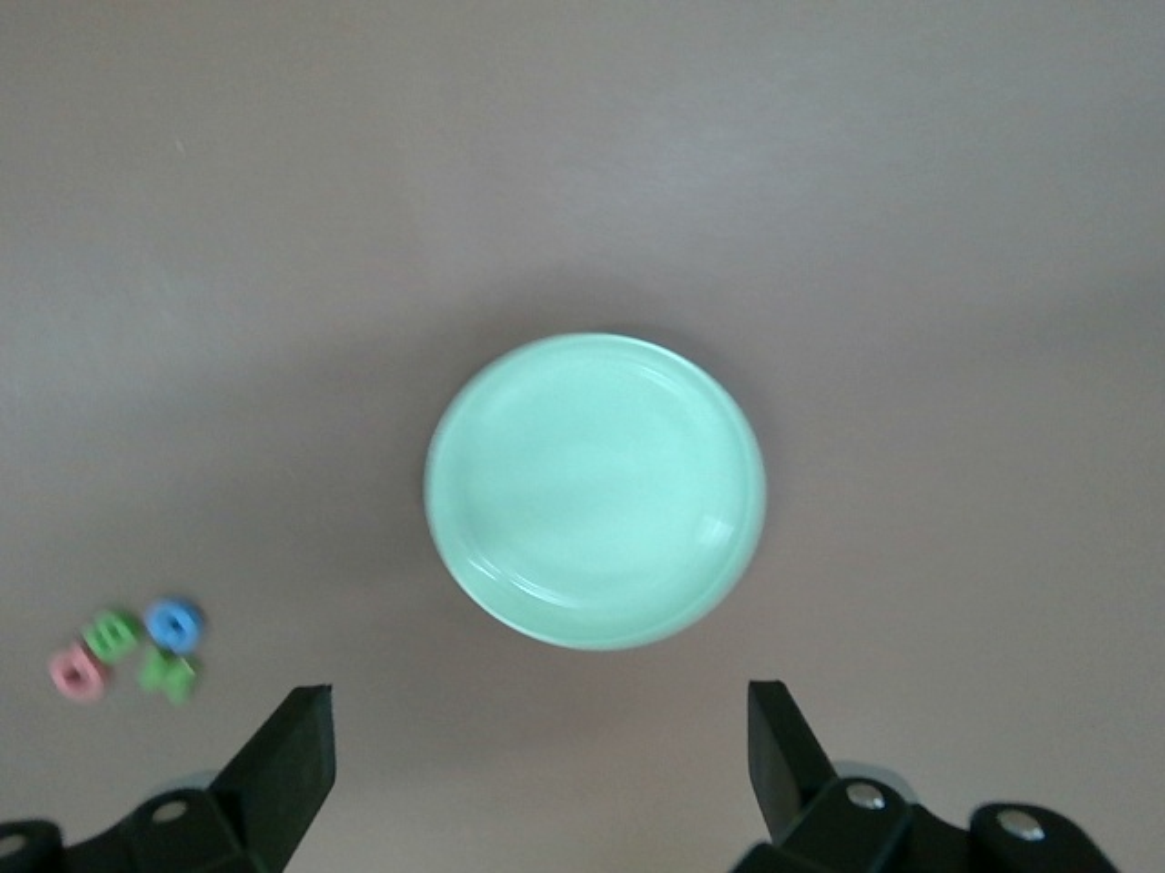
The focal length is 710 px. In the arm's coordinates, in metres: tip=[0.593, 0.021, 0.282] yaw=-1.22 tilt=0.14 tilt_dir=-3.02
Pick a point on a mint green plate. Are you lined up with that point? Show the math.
Mint green plate: at (596, 471)
Where the gripper would land: (578, 424)
Gap right in the picture: about 0.011 m
Gap up in the picture: about -0.031 m
Picture right, in the arm's axes = (cos(yaw), sin(yaw)) = (cos(-1.22), sin(-1.22)) = (0.344, -0.939)
Picture up, in the arm's axes = (-sin(yaw), cos(yaw)) = (0.939, 0.344)
Move = gap right * picture right + gap up * picture up = 0.011 * (0.344, -0.939) + (-0.031) * (0.939, 0.344) = (-0.025, -0.021) m
Target = tip + move = (0.593, 0.021) + (-0.025, -0.021) = (0.568, 0.000) m
Distance to move = sqrt((-0.025)^2 + (-0.021)^2) = 0.033 m
Lined up (within 0.02 m)? 0.033 >= 0.02, so no
